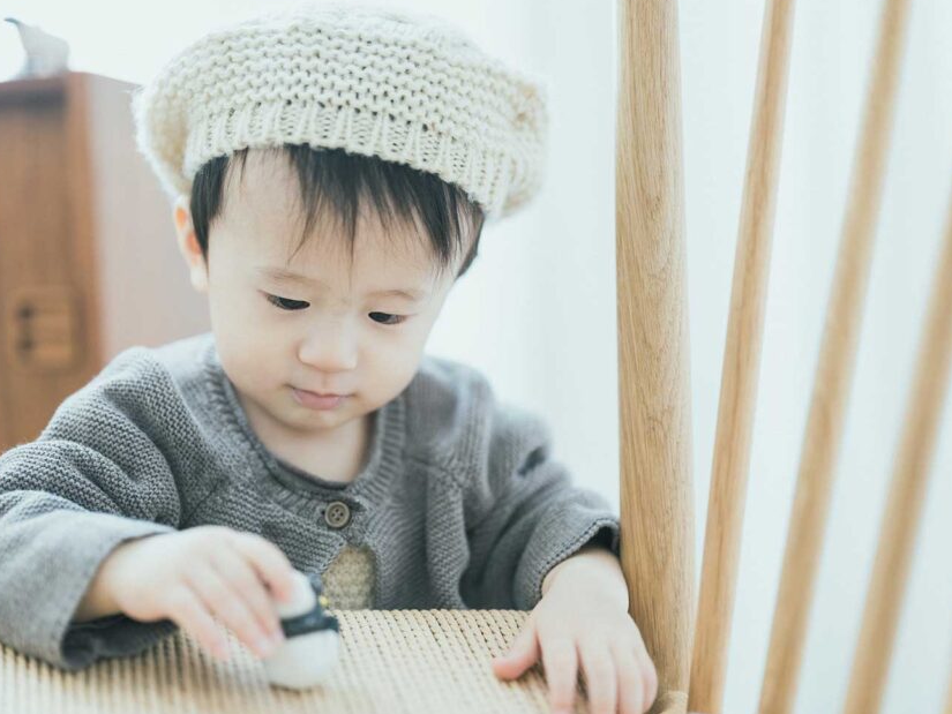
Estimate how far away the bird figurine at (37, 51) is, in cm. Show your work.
Opposite edges: (4, 19), (68, 70)
Physical size ≈ 8.2 cm
Apparent size = sqrt((68 - 4)^2 + (70 - 19)^2) = 82 px
Focal length ≈ 1100 px
Distance = focal length * physical size / apparent size = 1100 * 8.2 / 82 = 110.0 cm
